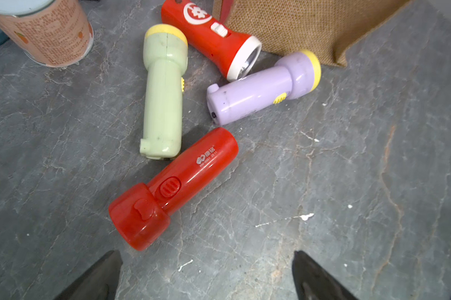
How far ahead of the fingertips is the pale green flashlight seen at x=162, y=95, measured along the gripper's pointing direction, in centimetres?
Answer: 12.0
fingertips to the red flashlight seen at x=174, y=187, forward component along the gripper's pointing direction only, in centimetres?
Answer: 6.6
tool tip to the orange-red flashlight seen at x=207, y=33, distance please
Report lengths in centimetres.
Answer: 19.8
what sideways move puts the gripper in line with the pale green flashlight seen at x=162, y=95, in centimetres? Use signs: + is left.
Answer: +4.1
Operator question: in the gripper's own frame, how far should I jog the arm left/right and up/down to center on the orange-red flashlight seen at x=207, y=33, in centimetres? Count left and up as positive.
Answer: -0.1, +10.0
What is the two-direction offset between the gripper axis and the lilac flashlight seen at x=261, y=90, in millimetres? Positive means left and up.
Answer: -56, +50
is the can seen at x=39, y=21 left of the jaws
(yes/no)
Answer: Yes
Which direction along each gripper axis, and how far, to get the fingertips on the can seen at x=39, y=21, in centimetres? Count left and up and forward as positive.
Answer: +14.2, +10.6, +12.9
